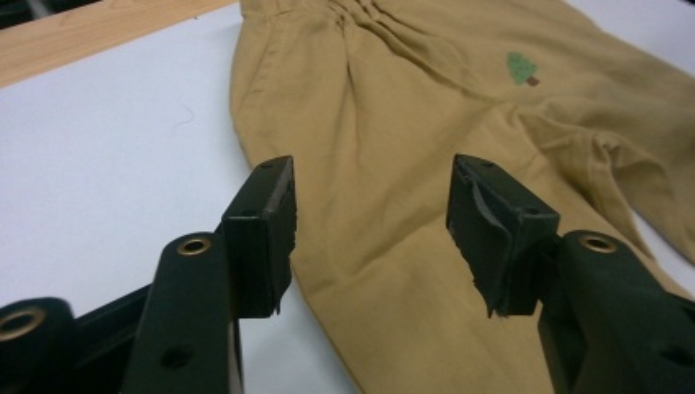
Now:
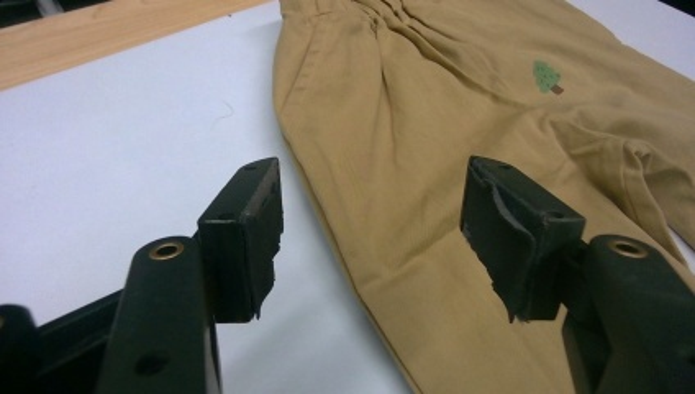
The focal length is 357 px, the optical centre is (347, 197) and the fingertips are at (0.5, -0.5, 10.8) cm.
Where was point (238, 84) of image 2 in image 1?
[199, 88]
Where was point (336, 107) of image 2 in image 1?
[296, 108]
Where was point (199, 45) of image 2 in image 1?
[162, 49]
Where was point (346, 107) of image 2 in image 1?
[307, 108]
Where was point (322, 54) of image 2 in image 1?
[280, 54]
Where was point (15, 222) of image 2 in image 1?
out of view
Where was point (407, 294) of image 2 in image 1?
[362, 300]
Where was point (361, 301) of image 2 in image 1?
[311, 310]
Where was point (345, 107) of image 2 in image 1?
[305, 108]
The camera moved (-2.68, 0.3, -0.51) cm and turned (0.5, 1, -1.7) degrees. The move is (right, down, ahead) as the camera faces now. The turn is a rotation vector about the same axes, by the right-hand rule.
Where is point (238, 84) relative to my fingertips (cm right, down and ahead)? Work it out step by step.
Match in image 1: (199, 88)
Lens distortion: small
With the camera's turn undone = (199, 88) rotated by (-0.5, -1, 1.7) degrees = (195, 86)
Parallax in x = 195 − 238 = -43 px
Pixels from centre = 195 − 347 = -152 px
Depth = (focal length × move right − pixels from centre × move ahead) / parallax = (357 × (-2.68) − (-152) × (-0.51)) / (-43) = (-956.76 − 77.52) / (-43) = -1034.28 / (-43) = 24.1 cm
Right of the camera = (x − centre x) × depth / focal length = (238 − 347) × 24.1 / 357 = -7.4 cm
Down from the camera = (y − centre y) × depth / focal length = (84 − 197) × 24.1 / 357 = -7.6 cm
Offset = (right, down, depth) − fingertips = (-7.4, -7.6, 24.1) − (0.5, -0.5, 10.8) = (-7.9, -7.1, 13.3) cm
Between the fingers? no
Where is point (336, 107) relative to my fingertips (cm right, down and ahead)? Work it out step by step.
Match in image 1: (296, 108)
Lens distortion: small
With the camera's turn undone = (296, 108) rotated by (-0.5, -1, 1.7) degrees = (292, 110)
Parallax in x = 292 − 336 = -44 px
Pixels from centre = 292 − 347 = -55 px
Depth = (focal length × move right − pixels from centre × move ahead) / parallax = (357 × (-2.68) − (-55) × (-0.51)) / (-44) = (-956.76 − 28.05) / (-44) = -984.81 / (-44) = 22.4 cm
Right of the camera = (x − centre x) × depth / focal length = (336 − 347) × 22.4 / 357 = -0.7 cm
Down from the camera = (y − centre y) × depth / focal length = (107 − 197) × 22.4 / 357 = -5.6 cm
Offset = (right, down, depth) − fingertips = (-0.7, -5.6, 22.4) − (0.5, -0.5, 10.8) = (-1.2, -5.1, 11.6) cm
Between the fingers? no
